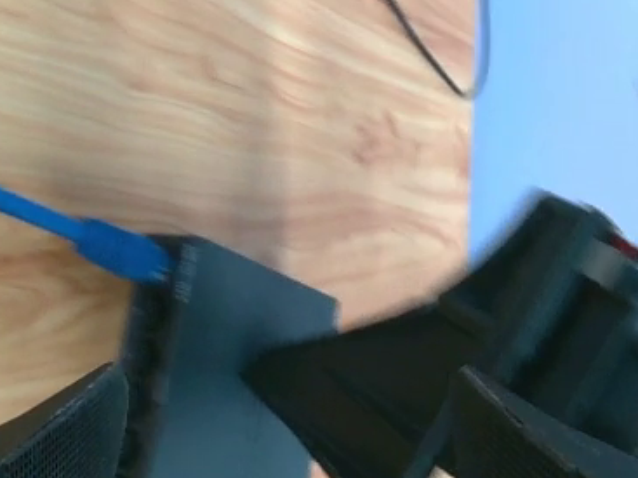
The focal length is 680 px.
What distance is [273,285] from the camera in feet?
0.83

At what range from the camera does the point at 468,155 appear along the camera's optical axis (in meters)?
0.51

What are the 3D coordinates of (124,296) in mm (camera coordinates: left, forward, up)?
(65, 222, -19)

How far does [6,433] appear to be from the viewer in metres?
0.10

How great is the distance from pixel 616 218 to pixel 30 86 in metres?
0.45

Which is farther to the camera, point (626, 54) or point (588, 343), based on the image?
point (626, 54)

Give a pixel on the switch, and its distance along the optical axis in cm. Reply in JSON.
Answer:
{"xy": [219, 447], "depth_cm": 22.9}

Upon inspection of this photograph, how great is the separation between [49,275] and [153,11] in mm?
97

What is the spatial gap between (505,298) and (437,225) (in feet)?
0.94

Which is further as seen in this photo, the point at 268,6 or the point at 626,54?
the point at 626,54

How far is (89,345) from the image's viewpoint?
21.0 centimetres

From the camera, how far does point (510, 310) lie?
17.2 centimetres

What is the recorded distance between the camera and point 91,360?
0.21m

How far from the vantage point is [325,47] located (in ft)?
1.08

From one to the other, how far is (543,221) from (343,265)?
0.19 meters

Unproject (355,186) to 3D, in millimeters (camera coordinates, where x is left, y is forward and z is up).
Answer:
(-19, 361, 27)

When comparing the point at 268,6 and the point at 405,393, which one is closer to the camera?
the point at 405,393

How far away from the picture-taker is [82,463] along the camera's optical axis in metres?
0.11
